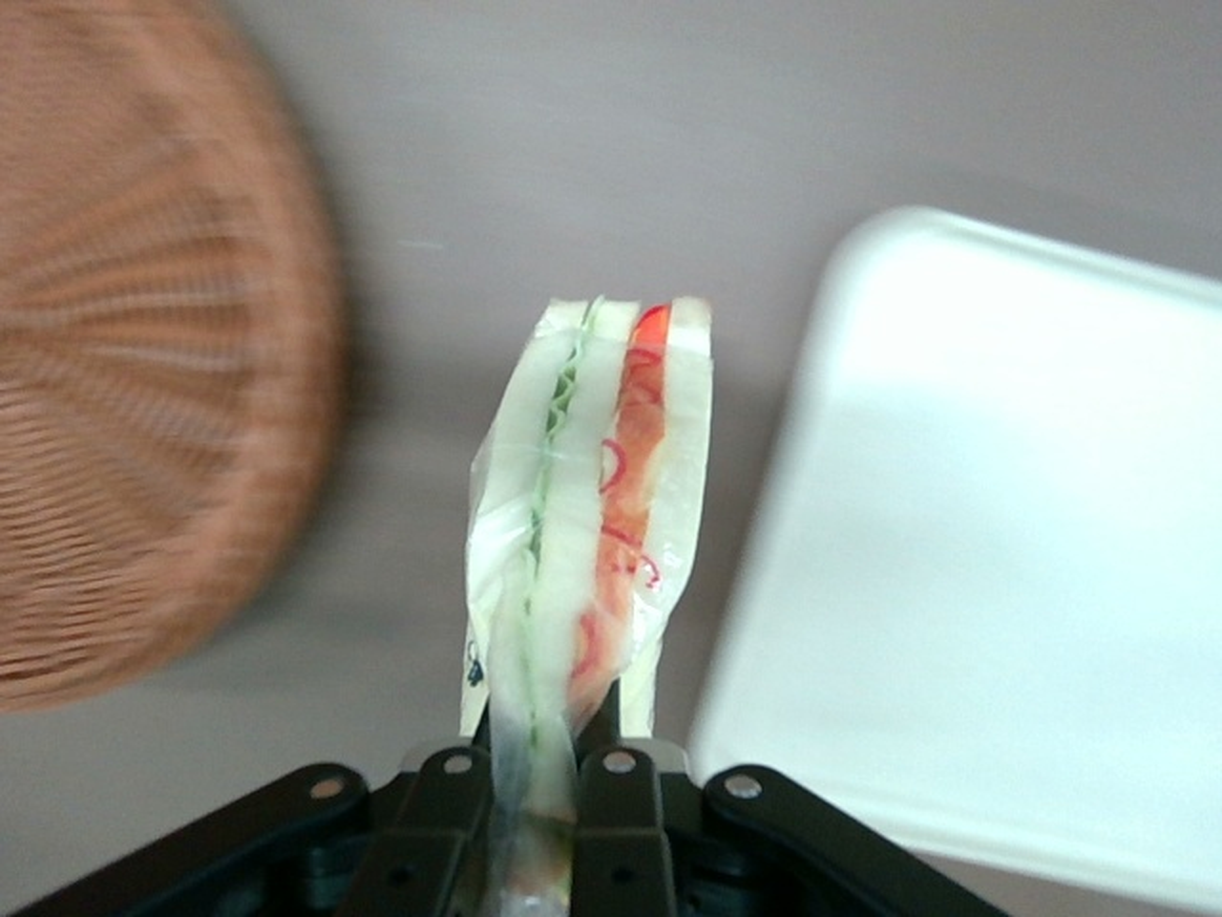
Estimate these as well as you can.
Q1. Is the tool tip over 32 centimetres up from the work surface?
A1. no

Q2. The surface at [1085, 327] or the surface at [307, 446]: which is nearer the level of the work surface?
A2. the surface at [1085, 327]

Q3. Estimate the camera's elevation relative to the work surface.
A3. 28.7 centimetres

